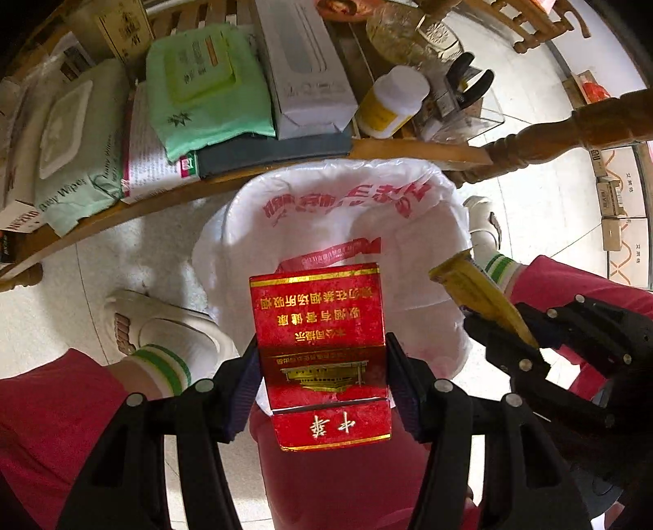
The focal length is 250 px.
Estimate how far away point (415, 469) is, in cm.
19.3
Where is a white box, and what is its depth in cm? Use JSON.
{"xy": [306, 69], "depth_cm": 15.6}
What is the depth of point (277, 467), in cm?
24.0
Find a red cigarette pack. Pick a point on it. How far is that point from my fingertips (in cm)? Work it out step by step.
Where the fingertips would meet: at (323, 339), depth ≈ 13.1 cm
Red cigarette pack: at (320, 326), depth ≈ 10.0 cm
Forward = object depth - fingertip depth = 10.0 - 13.1 = -3.1 cm
Right of the fingertips ≈ -0.1 cm
Down from the fingertips ≈ -1.3 cm
Total distance = √(forward² + right² + down²) = √((-3.1)² + (-0.1)² + (-1.3)²) = 3.4 cm
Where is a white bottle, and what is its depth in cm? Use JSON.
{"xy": [392, 102], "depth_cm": 17.4}
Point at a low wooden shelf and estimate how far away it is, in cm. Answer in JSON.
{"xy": [408, 151], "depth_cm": 25.2}
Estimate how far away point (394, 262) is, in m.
0.33
